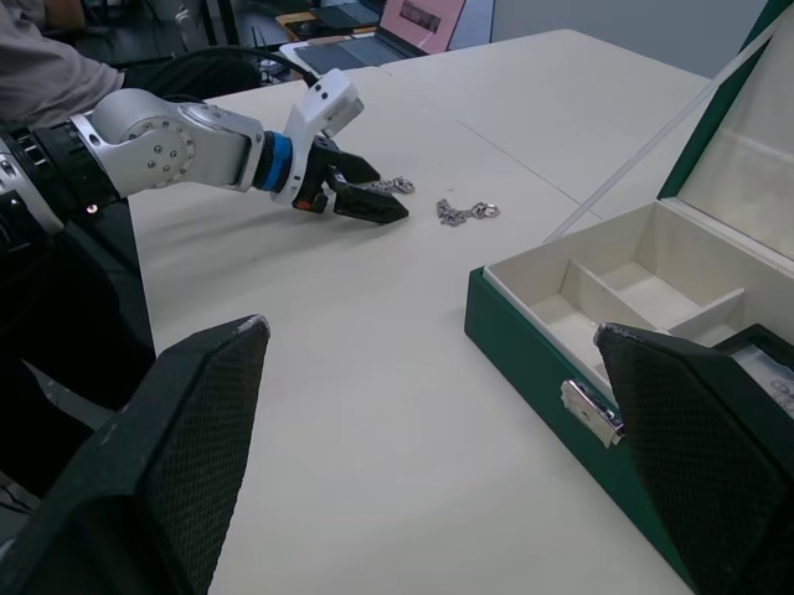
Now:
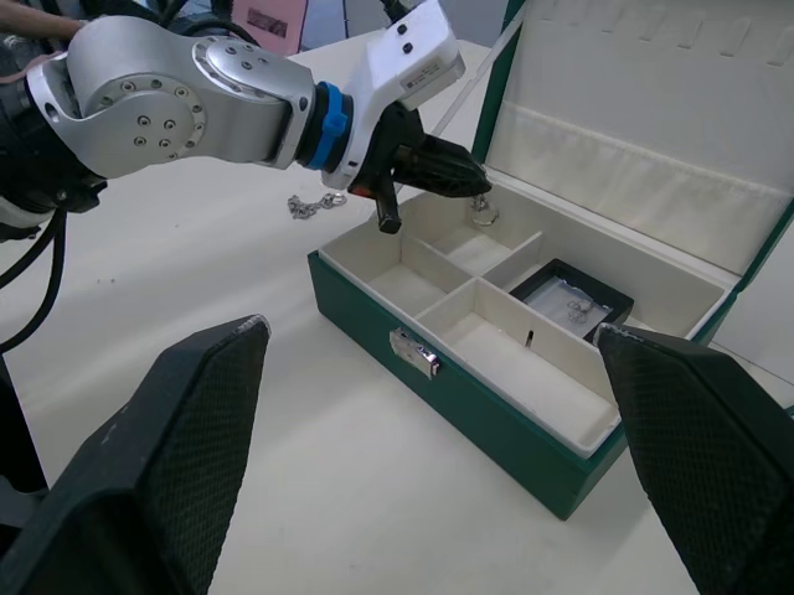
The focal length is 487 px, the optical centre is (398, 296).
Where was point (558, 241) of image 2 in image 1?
[764, 303]
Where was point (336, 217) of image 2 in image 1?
[488, 230]
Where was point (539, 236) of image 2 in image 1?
[739, 293]
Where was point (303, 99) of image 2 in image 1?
moved
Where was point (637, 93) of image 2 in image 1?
out of view
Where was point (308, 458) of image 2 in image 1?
[443, 499]
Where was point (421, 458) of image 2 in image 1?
[574, 532]
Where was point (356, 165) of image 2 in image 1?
moved
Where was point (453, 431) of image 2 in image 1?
[614, 509]
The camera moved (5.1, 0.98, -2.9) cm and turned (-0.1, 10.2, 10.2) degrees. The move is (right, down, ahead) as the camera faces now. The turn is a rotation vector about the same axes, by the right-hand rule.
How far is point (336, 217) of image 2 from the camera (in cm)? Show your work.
In image 1: (488, 230)
Lens distortion: small
Corrected for the turn = (488, 230) rotated by (0.1, -10.2, -10.2) degrees = (388, 223)
Disparity in x = 388 - 336 = 52 px
Pixels from centre = 388 - 398 = -10 px
Depth = (focal length * move right - pixels from centre * move ahead) / disparity = (487 * 5.1 - (-10) * (-2.9)) / 52 = (2483.7 - 29) / 52 = 2454.7 / 52 = 47.2 cm
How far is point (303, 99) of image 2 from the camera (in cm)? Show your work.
In image 1: it moved, so can't triangulate
Depth ~ 26.1 cm
